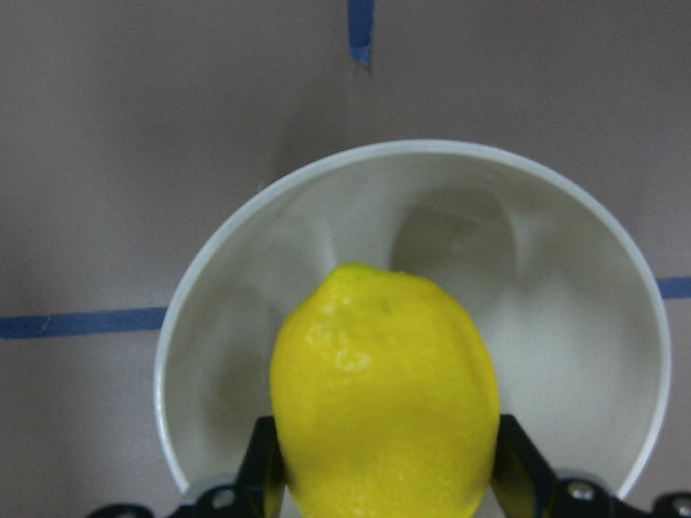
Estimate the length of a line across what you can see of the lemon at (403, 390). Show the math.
Physical span ≈ 6.5 cm
Opposite edges: (271, 390), (497, 390)
Apparent span = 497 − 271 = 226 px
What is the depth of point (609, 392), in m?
0.164
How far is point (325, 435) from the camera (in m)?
0.129
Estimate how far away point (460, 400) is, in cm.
13.2
